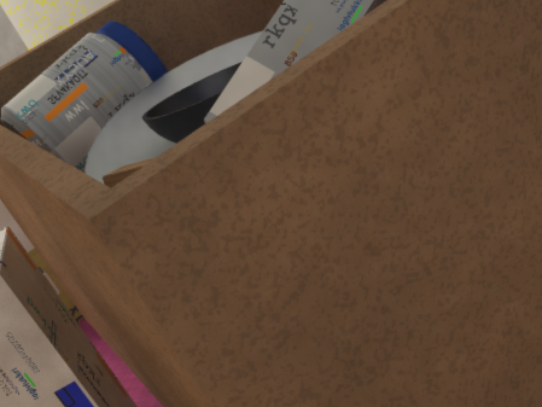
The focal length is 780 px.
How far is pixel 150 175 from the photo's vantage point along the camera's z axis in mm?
265

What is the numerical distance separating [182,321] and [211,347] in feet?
0.054

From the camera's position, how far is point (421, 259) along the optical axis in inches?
13.03

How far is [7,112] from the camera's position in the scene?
55.0cm

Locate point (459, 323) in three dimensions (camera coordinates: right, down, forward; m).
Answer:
(0.084, 0.053, 0.350)

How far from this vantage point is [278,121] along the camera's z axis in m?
0.283

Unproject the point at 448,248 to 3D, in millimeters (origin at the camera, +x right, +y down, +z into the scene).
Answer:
(77, 19, 337)

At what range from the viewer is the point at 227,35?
68.7 centimetres

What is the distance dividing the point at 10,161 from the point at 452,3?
208 mm

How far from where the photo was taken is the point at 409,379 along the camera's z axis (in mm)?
341

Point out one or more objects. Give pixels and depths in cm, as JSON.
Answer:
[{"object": "jar", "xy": [82, 92], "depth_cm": 55.0}]

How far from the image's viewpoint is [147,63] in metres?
0.571

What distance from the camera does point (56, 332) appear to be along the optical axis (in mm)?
455
